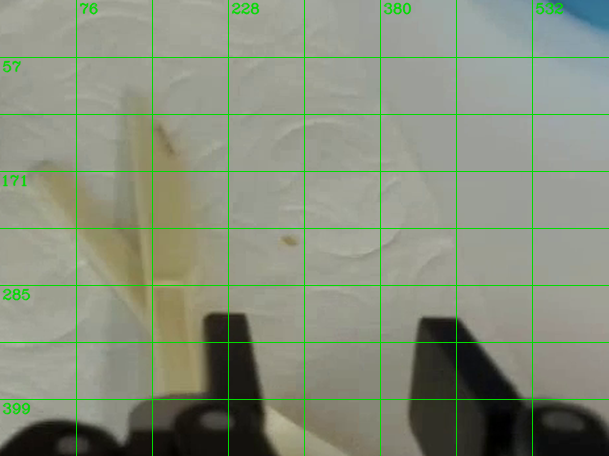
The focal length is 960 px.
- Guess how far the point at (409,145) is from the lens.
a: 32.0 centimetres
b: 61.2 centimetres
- a
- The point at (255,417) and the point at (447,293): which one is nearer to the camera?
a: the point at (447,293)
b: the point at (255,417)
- b
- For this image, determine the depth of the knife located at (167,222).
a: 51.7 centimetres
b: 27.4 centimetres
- b
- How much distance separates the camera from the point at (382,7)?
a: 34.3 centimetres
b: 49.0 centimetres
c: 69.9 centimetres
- a
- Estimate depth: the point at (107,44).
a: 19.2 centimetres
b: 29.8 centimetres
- b
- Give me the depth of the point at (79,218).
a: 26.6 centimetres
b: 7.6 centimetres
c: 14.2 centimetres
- a
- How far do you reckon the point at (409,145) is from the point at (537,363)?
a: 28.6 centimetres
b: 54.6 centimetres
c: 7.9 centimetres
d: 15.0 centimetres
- c
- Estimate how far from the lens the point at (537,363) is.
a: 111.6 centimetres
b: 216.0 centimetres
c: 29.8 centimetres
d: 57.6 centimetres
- c
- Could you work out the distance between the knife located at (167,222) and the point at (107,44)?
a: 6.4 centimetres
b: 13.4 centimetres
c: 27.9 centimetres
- a
